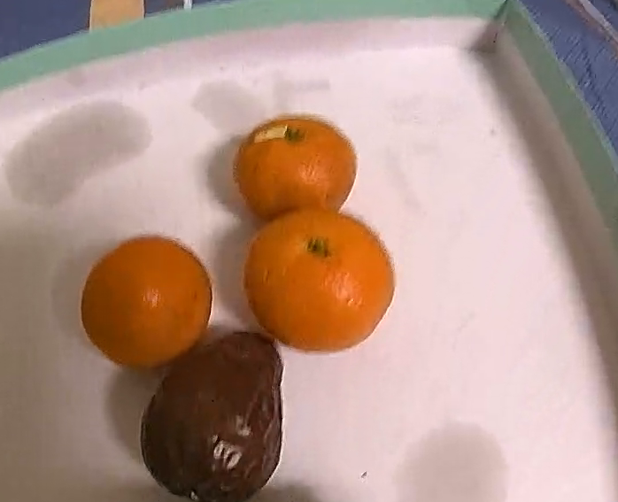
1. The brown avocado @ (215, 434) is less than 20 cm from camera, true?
yes
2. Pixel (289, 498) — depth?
Roughly 13.1 cm from the viewpoint.
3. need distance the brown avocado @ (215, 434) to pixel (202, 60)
15.1 cm
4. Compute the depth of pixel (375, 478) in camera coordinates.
Depth: 13.3 cm.
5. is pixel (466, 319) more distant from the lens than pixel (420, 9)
no
